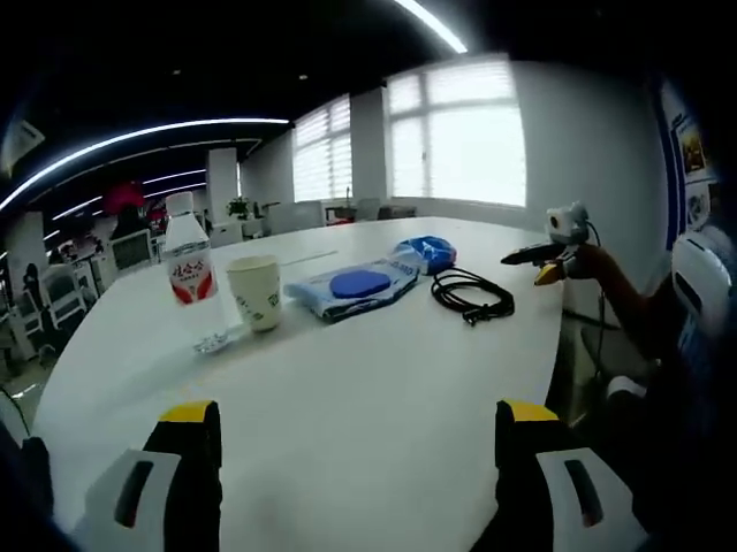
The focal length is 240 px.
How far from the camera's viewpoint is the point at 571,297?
163.7 centimetres

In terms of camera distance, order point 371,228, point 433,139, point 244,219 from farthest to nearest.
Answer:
point 244,219
point 433,139
point 371,228

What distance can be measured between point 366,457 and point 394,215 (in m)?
2.497

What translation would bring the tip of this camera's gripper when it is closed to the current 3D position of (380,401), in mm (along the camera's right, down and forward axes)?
(16, 35, 53)

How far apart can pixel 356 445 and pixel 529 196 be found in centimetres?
239.9

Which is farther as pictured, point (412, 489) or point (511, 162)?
point (511, 162)

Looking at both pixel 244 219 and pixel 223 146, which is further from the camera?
pixel 223 146

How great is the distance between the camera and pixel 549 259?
375 mm

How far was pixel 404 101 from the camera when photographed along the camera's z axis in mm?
2286

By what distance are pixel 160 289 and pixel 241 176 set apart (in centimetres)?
700.0

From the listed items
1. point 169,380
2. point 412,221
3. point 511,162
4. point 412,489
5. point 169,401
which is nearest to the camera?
point 412,489

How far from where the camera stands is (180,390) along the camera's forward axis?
6.70 inches

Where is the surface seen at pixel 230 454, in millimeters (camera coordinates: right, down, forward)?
(-91, 111, 121)

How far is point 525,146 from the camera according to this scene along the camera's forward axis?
1553 millimetres

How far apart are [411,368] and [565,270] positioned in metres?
0.302

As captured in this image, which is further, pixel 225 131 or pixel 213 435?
pixel 225 131

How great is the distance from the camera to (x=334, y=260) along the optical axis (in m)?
0.596

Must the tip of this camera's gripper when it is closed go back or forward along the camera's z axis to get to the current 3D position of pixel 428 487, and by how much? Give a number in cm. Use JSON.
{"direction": "back", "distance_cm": 1.9}

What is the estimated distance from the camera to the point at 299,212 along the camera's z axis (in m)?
1.926

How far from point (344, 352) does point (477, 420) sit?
0.468 feet

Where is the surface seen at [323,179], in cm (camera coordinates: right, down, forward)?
(-67.7, -189.2, 375.1)

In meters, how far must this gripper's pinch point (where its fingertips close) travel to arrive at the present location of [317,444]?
0.061

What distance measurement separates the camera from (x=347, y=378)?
204 millimetres

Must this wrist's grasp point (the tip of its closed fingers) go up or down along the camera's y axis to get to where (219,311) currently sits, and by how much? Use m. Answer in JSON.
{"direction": "up", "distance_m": 0.030}

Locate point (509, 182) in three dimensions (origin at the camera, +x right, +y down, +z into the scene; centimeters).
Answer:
(139.7, -105.4, 184.6)

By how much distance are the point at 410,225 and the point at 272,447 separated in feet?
4.194

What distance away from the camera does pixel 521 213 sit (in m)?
1.831
